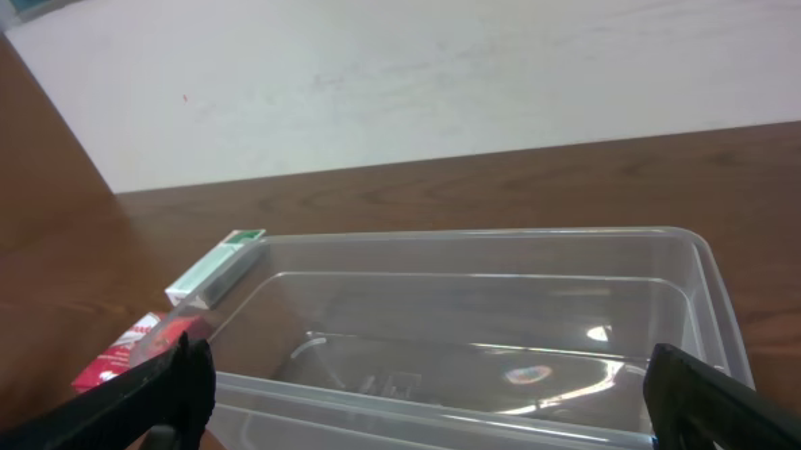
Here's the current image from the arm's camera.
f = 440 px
To be in line with the container at (415, 346), the fingertips should slide 0.4 in left.
Along the gripper's pointing direction, the container at (415, 346) lies ahead of the fingertips by 7.7 in.
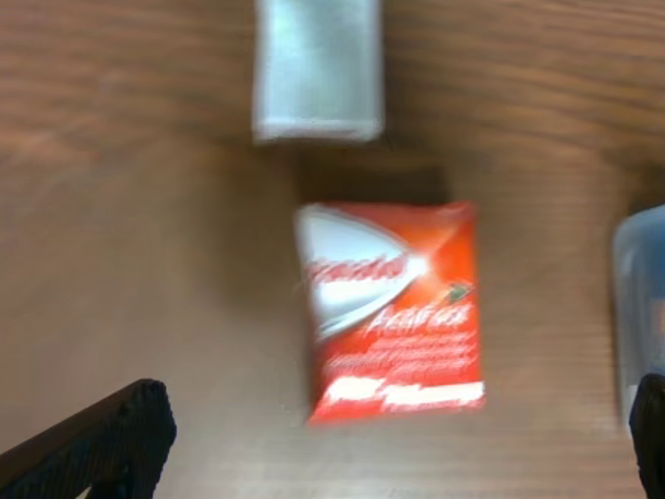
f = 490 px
Along the gripper's pointing direction, the red packet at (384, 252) lies ahead of the fingertips by 3.8 in.
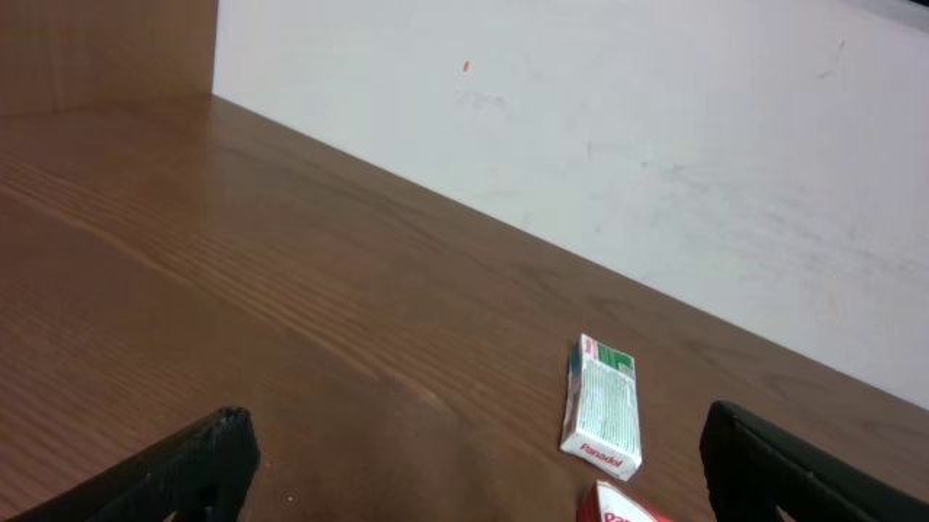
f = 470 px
Along the gripper's pointing direction, the red packet lies ahead of the fingertips by 4.3 in.
